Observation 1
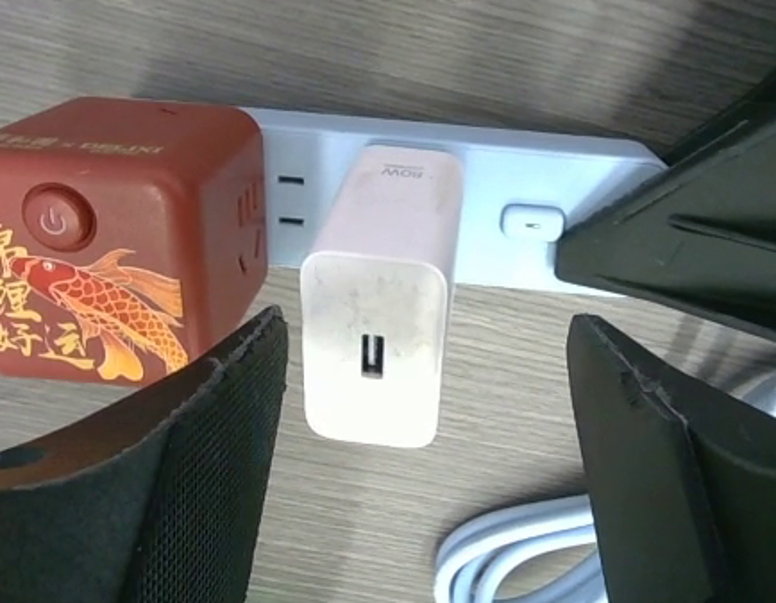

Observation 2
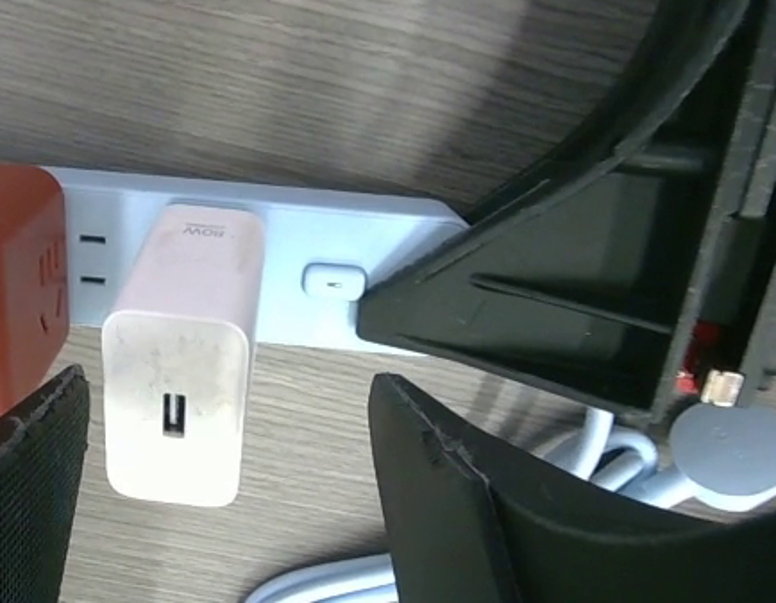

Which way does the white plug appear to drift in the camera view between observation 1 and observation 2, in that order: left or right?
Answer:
left
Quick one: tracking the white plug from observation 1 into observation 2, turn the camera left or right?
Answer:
left
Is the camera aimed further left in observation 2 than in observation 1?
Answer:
no
